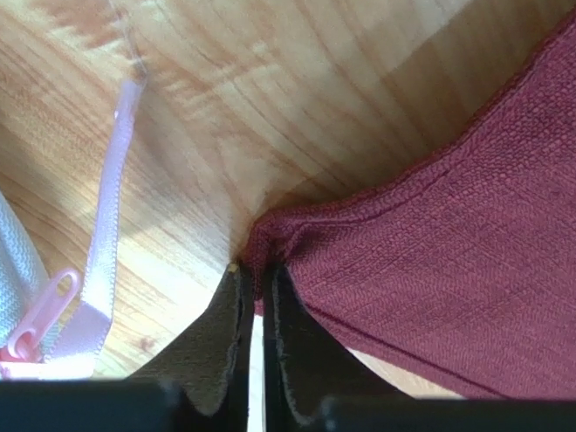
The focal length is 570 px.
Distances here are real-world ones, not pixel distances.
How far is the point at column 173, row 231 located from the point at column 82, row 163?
approx 2.9 cm
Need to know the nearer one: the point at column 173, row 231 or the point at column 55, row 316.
I'd say the point at column 55, row 316.
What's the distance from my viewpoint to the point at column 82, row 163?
It's about 12.0 cm away.
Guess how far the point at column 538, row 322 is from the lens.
Maybe 15.4 cm.
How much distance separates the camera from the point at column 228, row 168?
The point at column 228, row 168 sits about 12.2 cm away.
